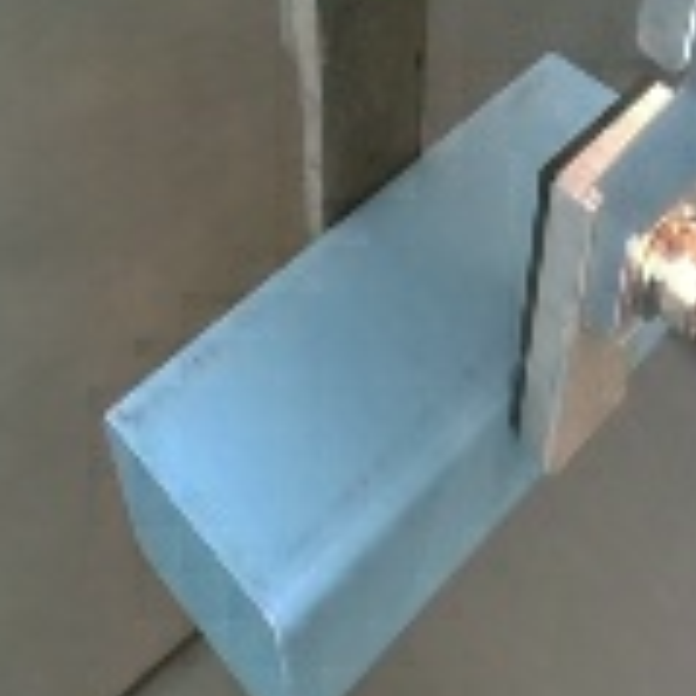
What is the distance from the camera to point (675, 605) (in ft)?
1.14

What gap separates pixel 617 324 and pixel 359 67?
55mm

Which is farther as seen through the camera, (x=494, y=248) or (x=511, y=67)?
(x=511, y=67)

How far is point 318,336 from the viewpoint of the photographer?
14.8 centimetres

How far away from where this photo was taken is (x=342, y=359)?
0.14m

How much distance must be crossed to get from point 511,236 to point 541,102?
3.3 centimetres

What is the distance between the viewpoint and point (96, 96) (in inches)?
12.64

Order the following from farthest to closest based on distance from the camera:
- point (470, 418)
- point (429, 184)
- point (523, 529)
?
point (523, 529)
point (429, 184)
point (470, 418)

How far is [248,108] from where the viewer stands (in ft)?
1.13

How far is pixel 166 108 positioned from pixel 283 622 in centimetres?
23.5

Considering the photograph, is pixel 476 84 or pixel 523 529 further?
pixel 476 84

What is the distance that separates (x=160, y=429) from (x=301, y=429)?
2.1cm

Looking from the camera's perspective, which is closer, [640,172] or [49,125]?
[640,172]

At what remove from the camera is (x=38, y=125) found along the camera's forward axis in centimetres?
31.2

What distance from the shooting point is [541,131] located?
176mm

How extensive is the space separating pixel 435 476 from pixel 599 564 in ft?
0.80

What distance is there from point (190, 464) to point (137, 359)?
0.20 meters

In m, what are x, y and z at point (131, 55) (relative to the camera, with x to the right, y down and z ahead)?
(-0.073, -0.074, 0.326)

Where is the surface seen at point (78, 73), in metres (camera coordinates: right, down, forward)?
(-0.089, -0.068, 0.318)

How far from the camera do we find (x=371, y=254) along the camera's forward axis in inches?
6.23

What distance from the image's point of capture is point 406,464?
0.13 meters

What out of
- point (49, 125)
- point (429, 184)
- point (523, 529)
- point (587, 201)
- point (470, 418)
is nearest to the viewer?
point (587, 201)

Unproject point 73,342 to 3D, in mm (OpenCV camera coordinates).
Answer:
(-92, -1, 317)
